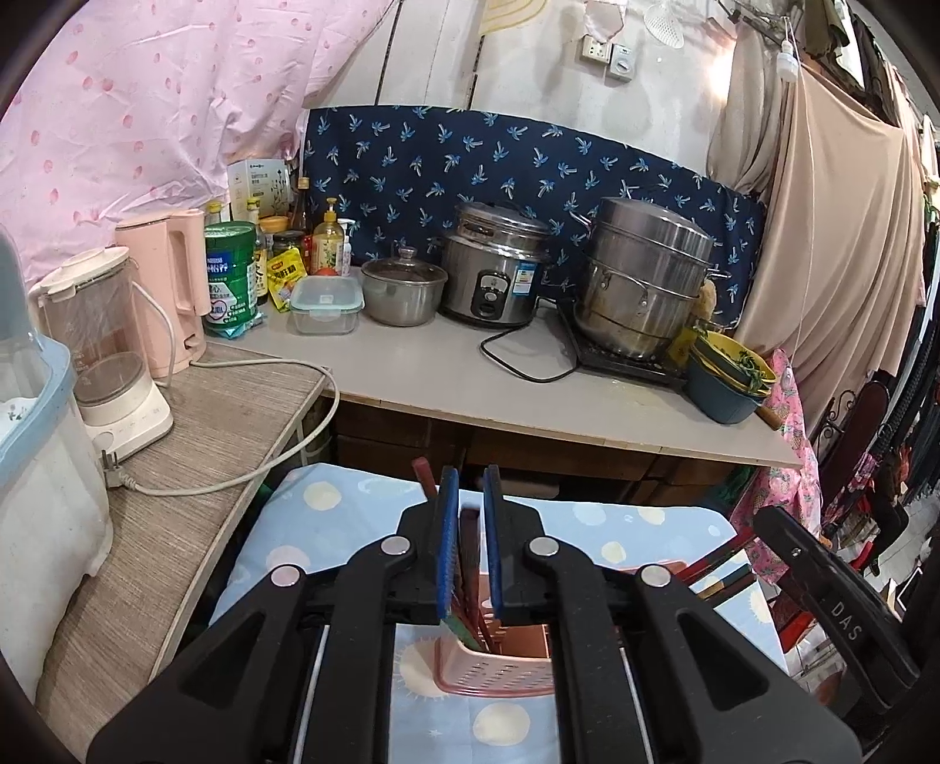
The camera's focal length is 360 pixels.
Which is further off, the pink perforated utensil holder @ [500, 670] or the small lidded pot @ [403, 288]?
The small lidded pot, it's more distant.
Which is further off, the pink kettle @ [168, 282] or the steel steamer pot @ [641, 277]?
The steel steamer pot, it's more distant.
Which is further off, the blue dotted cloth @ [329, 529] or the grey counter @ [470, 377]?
The grey counter, it's more distant.
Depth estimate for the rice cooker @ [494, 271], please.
72.8 centimetres.
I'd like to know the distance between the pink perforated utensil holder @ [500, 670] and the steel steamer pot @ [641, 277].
About 67.2 centimetres.
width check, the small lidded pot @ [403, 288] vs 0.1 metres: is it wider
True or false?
True
